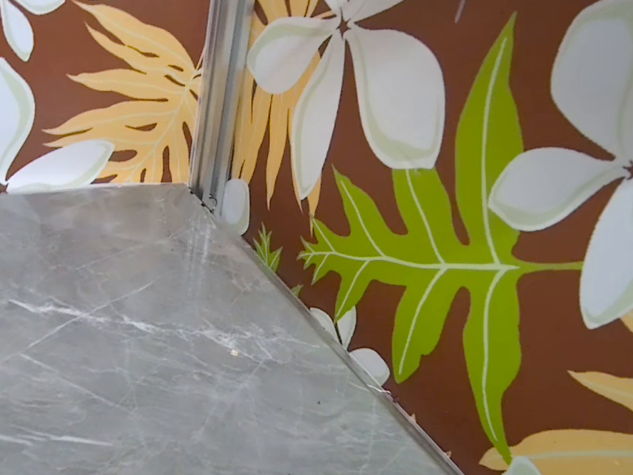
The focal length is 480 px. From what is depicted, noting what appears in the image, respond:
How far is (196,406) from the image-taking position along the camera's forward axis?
276 mm

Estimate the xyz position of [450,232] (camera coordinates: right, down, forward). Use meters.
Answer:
(0.087, -0.001, 0.349)

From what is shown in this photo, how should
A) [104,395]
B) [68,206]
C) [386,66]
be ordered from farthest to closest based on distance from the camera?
[68,206], [386,66], [104,395]

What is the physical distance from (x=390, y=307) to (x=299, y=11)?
0.259 m

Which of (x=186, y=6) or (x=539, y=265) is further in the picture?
(x=186, y=6)

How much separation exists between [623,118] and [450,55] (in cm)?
11.0

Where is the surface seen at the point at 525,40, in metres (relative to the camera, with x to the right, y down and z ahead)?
(0.112, -0.100, 0.303)

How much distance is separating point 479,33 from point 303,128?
0.585 ft

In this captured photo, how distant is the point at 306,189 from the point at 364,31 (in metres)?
0.135

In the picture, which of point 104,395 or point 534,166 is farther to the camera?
point 534,166

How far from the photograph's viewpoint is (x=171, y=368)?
0.295 m

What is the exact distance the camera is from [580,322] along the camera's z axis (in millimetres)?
288

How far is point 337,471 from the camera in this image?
269mm

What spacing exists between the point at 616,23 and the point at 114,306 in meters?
0.326

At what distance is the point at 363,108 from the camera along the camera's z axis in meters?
0.402

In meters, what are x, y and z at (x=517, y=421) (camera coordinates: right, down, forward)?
(0.123, 0.110, 0.319)

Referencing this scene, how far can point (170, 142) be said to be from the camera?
21.37 inches

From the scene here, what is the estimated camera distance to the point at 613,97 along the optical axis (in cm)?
27.2

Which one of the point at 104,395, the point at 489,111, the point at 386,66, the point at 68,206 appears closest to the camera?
the point at 104,395

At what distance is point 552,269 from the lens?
298 millimetres

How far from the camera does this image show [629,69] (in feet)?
0.873

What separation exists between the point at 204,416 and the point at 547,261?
0.214m

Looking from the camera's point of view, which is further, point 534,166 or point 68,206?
point 68,206
